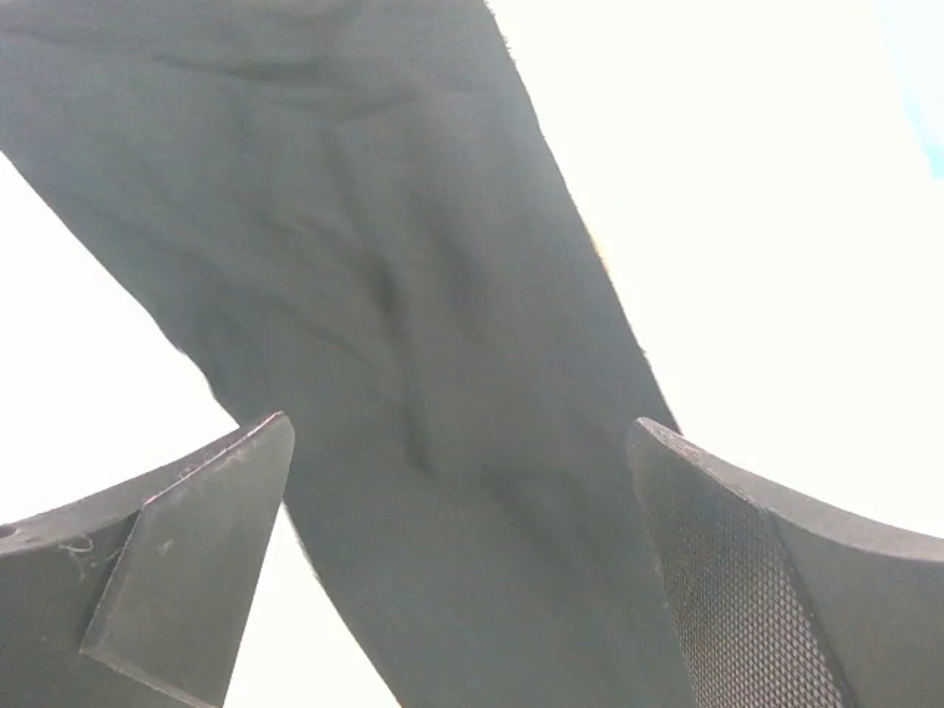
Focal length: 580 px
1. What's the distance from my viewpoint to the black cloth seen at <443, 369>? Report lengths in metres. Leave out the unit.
0.303
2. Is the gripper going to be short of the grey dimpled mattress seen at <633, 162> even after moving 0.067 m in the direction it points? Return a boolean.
not visible
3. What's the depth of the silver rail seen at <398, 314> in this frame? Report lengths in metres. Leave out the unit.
no silver rail in view
